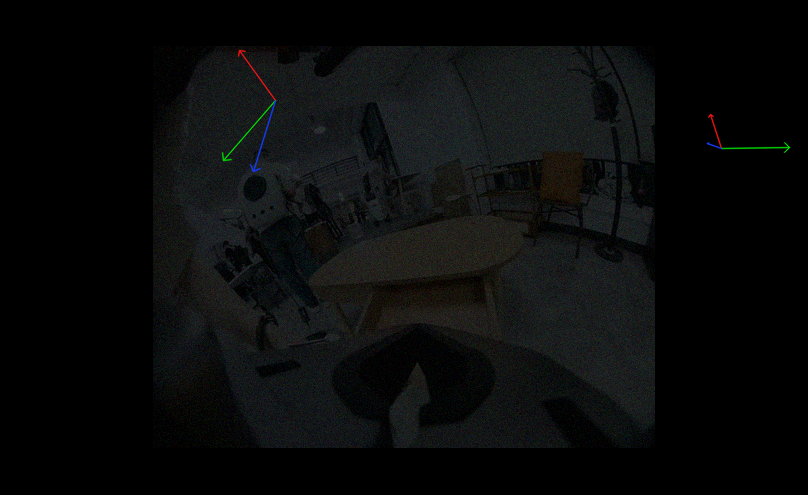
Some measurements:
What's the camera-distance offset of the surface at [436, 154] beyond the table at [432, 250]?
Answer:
161.5 cm
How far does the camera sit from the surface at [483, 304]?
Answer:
29.0 cm
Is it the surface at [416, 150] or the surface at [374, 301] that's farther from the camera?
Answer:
the surface at [416, 150]
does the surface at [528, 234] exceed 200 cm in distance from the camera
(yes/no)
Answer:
no
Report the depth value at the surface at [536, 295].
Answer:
51.0 cm
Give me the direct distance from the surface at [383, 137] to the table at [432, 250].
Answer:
499.4 cm
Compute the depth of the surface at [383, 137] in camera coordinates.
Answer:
378.1 cm
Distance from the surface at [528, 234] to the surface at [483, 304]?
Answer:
125.2 cm
